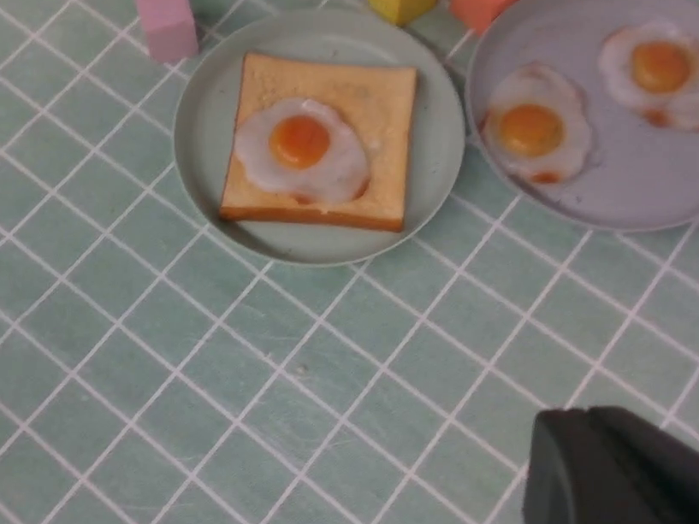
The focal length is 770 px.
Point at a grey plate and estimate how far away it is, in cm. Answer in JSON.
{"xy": [324, 35], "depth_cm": 54.2}
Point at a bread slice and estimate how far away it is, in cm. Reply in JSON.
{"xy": [366, 93], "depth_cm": 51.0}
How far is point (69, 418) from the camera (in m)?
0.463
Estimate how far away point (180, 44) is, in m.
0.535
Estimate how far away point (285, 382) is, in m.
0.465
